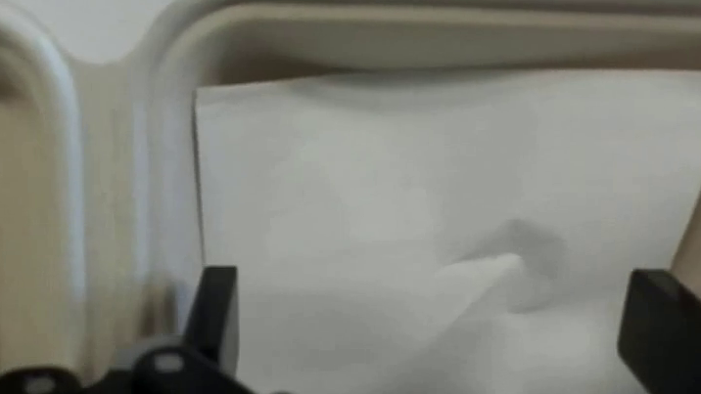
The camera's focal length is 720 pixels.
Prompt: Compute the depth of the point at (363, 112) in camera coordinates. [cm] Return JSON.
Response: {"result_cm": 17.5}

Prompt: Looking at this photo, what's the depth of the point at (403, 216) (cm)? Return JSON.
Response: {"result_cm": 18.6}

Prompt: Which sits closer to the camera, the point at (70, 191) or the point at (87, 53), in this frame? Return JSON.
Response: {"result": "point at (70, 191)"}

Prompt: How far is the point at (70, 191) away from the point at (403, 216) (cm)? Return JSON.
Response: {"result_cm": 8.3}

